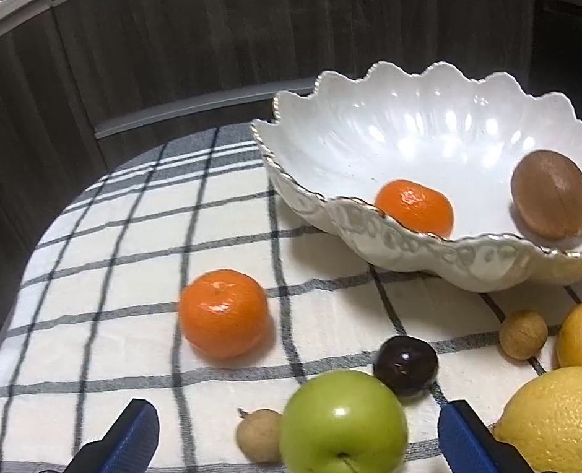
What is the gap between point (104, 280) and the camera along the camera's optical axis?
25.3 cm

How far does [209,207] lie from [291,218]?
7.3 cm

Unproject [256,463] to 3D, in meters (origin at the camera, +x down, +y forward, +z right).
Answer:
(0.096, 0.142, -0.016)

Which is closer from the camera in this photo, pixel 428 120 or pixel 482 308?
pixel 482 308

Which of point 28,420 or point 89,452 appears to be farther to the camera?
point 28,420

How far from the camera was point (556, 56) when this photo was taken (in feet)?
1.884

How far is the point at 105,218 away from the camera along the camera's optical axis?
12.74 inches

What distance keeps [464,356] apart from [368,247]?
7.5 cm

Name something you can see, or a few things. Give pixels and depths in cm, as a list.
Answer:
- tangerine (415, 207): 19.9 cm
- white scalloped bowl (426, 257): 16.4 cm
- brown kiwi (551, 195): 19.3 cm
- green apple (342, 434): 10.9 cm
- dark plum (405, 365): 15.1 cm
- lemon (571, 430): 8.7 cm

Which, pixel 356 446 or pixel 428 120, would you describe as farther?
pixel 428 120

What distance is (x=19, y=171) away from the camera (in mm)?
804

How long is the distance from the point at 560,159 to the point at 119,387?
11.92 inches

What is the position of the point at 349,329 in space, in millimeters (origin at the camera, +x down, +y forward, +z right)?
(49, 196, 31)

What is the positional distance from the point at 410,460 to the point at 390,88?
0.322m

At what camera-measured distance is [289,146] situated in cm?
27.8

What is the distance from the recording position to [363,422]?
0.363ft

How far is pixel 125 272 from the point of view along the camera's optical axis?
10.09 inches

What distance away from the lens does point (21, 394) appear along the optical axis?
17.9cm
